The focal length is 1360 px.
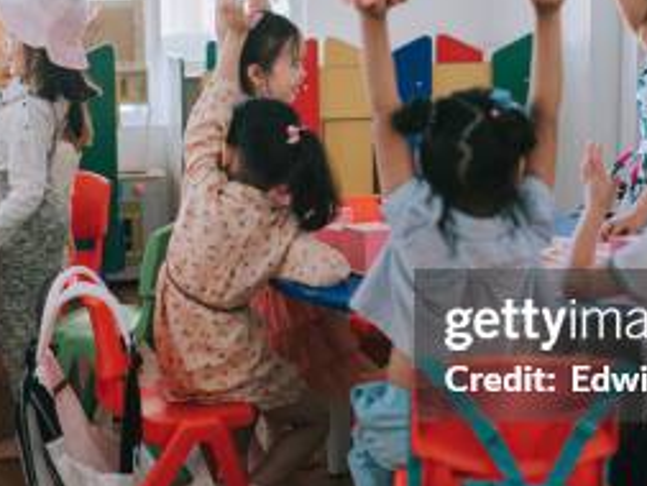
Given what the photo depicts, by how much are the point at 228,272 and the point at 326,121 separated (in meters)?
2.97

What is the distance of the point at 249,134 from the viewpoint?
2.92m

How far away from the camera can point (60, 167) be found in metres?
3.66

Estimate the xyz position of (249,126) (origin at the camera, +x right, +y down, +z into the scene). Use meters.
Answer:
(-0.16, -0.25, 2.92)

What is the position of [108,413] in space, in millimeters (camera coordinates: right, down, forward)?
(-507, 400, 3208)

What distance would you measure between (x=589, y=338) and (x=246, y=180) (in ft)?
2.70

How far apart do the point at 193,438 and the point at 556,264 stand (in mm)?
867

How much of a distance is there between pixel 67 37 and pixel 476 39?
365cm

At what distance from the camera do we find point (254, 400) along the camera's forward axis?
306 cm

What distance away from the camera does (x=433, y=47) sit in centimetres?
625

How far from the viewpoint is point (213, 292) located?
9.93 ft

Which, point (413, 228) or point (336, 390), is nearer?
point (413, 228)

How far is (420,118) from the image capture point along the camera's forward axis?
246 centimetres

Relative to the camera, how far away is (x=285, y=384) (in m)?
3.10

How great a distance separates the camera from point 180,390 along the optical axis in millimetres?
3064

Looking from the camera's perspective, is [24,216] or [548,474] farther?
[24,216]

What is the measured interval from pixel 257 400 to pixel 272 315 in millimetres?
287

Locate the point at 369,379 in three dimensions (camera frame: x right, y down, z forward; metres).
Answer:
(0.11, 0.33, 3.28)

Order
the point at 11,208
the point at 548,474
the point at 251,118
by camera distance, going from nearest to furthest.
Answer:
the point at 548,474, the point at 251,118, the point at 11,208

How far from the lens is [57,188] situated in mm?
3688

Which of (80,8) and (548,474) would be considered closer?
(548,474)

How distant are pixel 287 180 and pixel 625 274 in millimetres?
846

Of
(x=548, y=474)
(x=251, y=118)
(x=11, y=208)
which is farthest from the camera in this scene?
(x=11, y=208)
